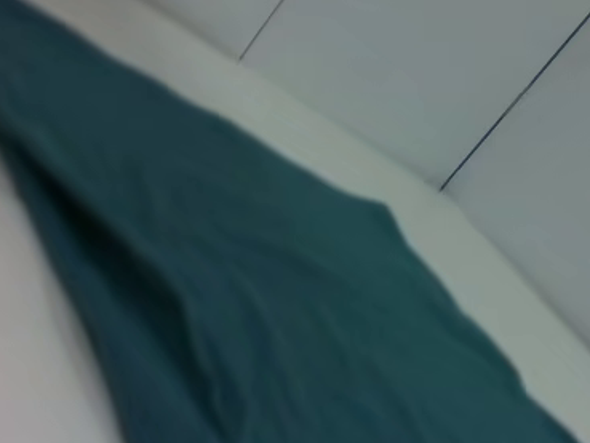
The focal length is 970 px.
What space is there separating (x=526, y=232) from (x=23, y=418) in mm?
1019

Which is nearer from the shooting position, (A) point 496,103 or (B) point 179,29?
(B) point 179,29

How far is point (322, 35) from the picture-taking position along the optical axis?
3.786 ft

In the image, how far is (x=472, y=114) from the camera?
132.0 centimetres

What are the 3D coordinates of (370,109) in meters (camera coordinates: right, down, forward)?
(0.095, -0.142, 1.245)

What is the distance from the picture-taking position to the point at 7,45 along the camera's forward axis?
1.983 feet

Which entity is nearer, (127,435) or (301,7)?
(127,435)

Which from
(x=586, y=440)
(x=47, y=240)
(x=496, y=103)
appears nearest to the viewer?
(x=47, y=240)

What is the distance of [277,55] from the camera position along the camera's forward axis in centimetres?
114.2

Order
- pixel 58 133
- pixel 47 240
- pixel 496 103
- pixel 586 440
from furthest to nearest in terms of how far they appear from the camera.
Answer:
1. pixel 496 103
2. pixel 586 440
3. pixel 58 133
4. pixel 47 240

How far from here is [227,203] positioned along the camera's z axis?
637 mm

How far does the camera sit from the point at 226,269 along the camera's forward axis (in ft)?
1.775

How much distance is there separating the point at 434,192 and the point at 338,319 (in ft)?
2.396

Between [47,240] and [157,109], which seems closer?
[47,240]

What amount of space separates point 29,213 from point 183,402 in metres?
0.128

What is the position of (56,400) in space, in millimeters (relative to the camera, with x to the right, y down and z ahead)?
(-82, 62, 335)

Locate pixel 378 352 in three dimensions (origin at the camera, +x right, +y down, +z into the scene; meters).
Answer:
(0.051, 0.080, 0.591)

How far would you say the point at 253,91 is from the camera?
103.5cm

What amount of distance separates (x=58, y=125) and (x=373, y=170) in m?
0.631

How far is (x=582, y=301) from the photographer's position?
116.2 centimetres

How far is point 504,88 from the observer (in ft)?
4.326

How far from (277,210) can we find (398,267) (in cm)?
14.8

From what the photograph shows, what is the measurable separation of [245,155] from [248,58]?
1.282ft
